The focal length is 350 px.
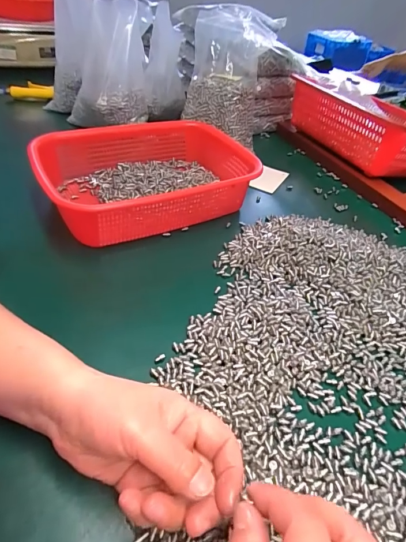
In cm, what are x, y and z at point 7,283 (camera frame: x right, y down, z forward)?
(-22.8, 1.4, 42.2)

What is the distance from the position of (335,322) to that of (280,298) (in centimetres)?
6.3

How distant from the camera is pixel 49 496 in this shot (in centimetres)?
25.0

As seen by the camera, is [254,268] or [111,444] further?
[254,268]

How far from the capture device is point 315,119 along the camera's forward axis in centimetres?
66.1

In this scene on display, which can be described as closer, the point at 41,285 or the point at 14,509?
the point at 14,509

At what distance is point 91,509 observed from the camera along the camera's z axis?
9.74 inches

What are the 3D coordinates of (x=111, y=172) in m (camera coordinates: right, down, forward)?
(-0.144, -0.156, 0.549)

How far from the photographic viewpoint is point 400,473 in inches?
10.72

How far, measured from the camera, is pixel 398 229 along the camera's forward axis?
52.4 centimetres

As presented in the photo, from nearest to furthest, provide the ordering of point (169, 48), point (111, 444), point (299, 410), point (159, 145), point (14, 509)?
point (111, 444), point (14, 509), point (299, 410), point (159, 145), point (169, 48)

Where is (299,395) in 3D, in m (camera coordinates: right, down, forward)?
(0.085, 0.109, 0.313)

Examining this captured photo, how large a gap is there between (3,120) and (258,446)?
94.1 centimetres

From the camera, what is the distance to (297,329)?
0.362 m

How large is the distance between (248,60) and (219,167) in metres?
0.200

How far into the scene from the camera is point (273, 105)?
0.735 metres

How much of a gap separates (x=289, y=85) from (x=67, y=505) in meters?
0.770

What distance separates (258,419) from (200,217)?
11.00 inches

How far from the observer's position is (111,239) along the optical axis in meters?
0.432

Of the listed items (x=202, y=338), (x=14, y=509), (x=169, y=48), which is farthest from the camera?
(x=169, y=48)

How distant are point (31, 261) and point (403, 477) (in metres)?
0.420

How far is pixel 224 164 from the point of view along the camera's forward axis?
585 mm
